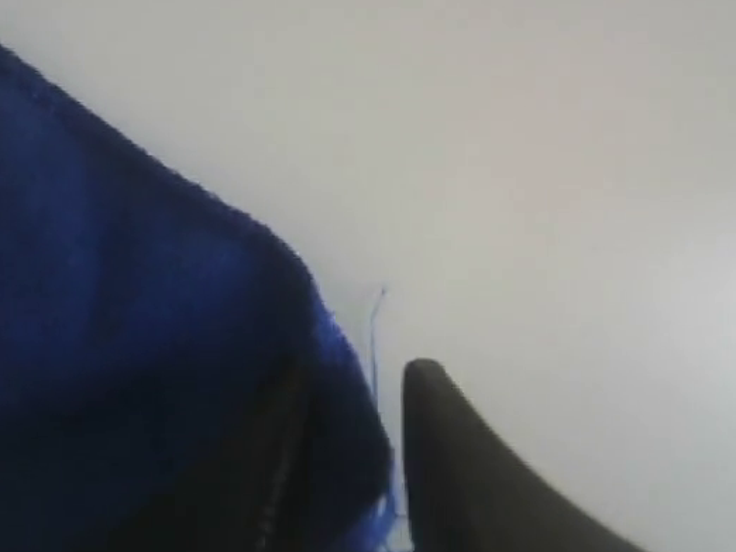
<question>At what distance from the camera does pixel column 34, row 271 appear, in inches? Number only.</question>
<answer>5.0</answer>
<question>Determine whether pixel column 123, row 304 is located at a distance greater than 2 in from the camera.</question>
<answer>Yes</answer>
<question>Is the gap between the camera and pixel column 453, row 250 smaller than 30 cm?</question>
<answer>Yes</answer>
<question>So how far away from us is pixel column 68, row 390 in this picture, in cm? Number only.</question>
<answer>12.7</answer>
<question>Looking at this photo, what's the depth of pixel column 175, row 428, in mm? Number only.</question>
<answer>131</answer>
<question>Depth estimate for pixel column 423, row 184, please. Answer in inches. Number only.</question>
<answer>5.8</answer>
